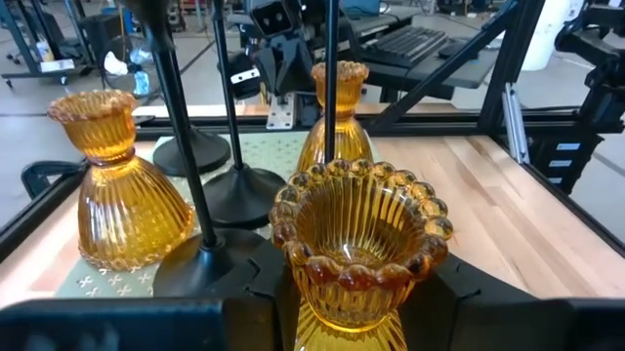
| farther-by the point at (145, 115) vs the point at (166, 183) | 45 cm |
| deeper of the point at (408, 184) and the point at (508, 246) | the point at (508, 246) |
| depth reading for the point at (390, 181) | 9 cm |
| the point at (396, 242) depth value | 9 cm |
